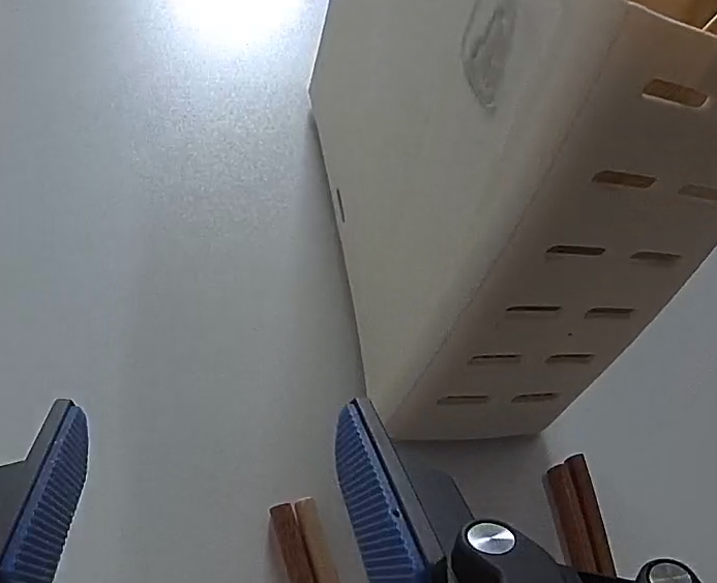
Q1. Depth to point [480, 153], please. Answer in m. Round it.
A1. approximately 0.14 m

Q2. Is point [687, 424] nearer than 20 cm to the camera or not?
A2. no

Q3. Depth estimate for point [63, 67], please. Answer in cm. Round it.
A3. approximately 29 cm

